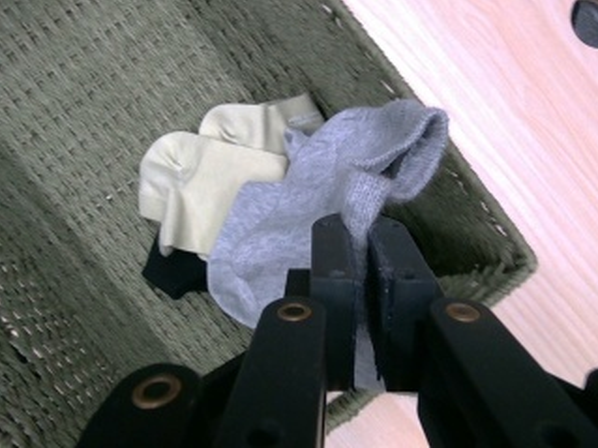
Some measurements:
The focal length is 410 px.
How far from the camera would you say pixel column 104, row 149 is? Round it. Approx. 0.31 m.
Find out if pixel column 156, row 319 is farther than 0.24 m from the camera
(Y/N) Y.
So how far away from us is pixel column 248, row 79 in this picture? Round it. Approx. 0.31 m.
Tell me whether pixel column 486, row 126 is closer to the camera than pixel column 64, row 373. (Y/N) N.
